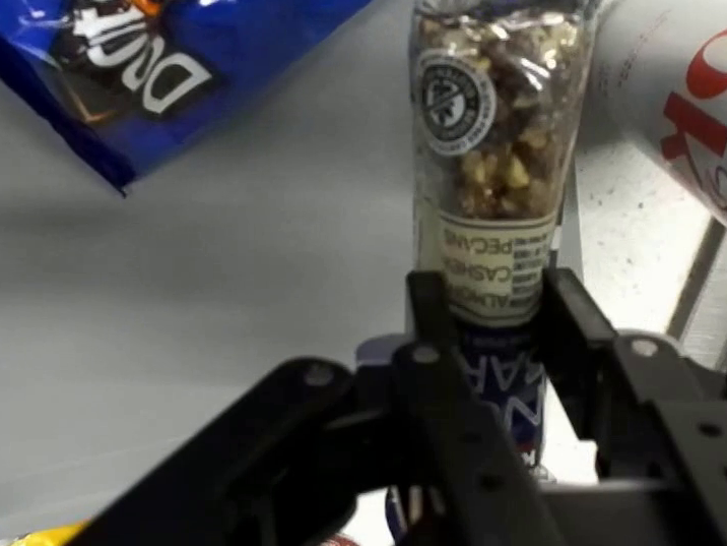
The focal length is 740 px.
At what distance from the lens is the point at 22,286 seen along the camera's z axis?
0.908 feet

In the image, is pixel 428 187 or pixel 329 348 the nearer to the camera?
pixel 428 187

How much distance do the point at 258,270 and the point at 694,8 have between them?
171 mm

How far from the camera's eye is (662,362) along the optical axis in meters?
0.12

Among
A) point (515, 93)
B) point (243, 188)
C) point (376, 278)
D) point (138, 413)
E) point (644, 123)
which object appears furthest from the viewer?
point (138, 413)

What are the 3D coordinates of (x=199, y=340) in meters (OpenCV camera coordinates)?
(-0.066, 0.027, 0.297)

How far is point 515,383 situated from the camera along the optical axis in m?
0.17

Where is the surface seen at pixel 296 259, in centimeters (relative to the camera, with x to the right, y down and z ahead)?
(-2.5, -0.5, 28.3)

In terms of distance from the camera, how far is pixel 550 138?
0.14m

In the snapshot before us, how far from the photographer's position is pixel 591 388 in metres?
0.14

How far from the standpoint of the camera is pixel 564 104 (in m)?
0.14

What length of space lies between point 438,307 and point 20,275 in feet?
0.63

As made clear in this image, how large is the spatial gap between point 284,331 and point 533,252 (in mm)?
163

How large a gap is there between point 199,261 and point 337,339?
0.213 feet

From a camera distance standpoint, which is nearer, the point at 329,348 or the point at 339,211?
the point at 339,211

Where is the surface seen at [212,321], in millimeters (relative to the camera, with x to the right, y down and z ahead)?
(-60, 19, 294)

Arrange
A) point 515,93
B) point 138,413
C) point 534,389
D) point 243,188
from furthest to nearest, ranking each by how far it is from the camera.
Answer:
point 138,413 > point 243,188 > point 534,389 > point 515,93

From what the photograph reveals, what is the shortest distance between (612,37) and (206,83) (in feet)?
0.43

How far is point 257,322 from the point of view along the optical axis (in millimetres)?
296

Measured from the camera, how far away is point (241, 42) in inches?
7.68

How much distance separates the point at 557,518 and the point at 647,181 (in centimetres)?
22.2

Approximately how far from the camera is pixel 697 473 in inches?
3.48
